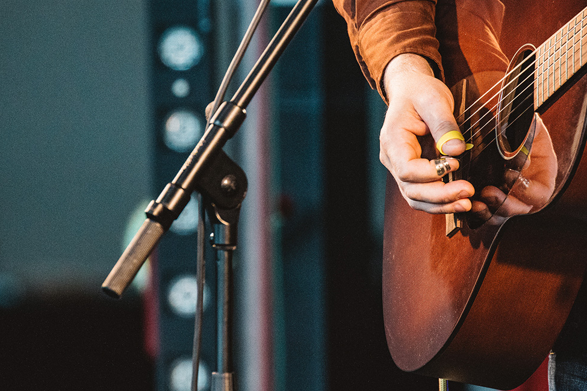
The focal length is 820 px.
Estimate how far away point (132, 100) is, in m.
3.458
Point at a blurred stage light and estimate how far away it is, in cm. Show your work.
Position in the image: (180, 48)
Edge pixels: (164, 31), (195, 64)
Size in the image = sqrt((195 - 164)^2 + (64 - 31)^2) = 45 px
Real size ≈ 14.0 cm
Depth = focal length * real size / size in the image = 820 * 14.0 / 45 = 255.1 cm
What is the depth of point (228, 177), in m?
0.990
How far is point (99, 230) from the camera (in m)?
3.479
